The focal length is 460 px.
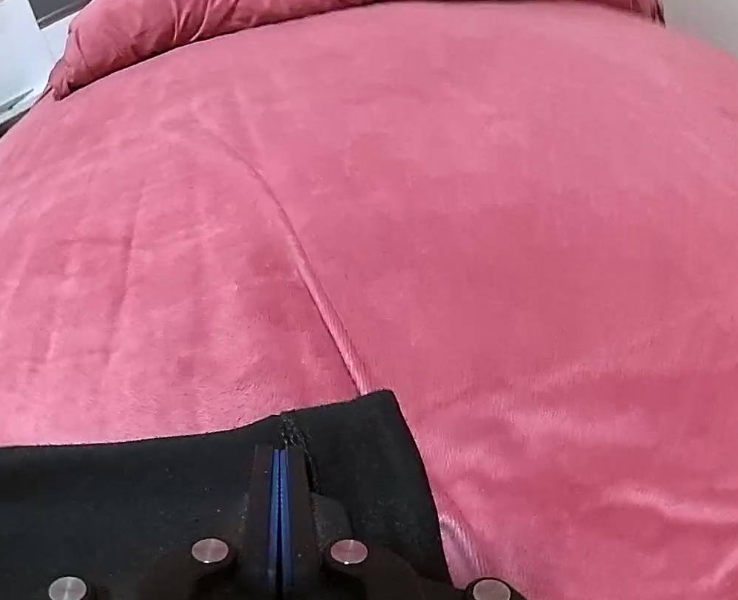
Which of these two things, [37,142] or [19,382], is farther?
[37,142]

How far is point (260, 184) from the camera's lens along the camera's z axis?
0.28 m

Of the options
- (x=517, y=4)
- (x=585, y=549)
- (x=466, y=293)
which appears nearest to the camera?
(x=585, y=549)

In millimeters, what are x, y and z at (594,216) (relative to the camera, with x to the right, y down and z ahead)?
(132, -50, 240)

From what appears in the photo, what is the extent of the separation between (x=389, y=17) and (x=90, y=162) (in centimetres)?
58.2

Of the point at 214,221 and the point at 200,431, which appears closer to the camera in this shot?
the point at 200,431

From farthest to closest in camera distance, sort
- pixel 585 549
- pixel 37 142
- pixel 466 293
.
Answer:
pixel 37 142
pixel 466 293
pixel 585 549

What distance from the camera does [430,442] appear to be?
0.513 feet

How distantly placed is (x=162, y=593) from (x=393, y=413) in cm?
10.5

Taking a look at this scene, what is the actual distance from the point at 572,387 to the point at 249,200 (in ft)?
0.68

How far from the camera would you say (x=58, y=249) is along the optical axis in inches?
10.39

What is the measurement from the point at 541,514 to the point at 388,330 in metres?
0.10

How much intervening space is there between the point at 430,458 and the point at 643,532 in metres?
0.09

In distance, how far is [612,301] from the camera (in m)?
0.20

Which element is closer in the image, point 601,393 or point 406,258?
point 601,393

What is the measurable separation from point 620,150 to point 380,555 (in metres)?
0.33

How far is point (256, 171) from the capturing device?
0.975ft

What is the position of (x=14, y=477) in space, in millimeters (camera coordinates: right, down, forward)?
(-141, 71, 134)

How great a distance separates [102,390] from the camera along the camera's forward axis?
0.17 meters

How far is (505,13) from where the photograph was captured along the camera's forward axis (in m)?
0.71

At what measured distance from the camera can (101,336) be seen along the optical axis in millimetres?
197

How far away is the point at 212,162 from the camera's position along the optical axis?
0.32m

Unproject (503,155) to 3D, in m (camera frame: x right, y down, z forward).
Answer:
(0.094, -0.097, 0.292)
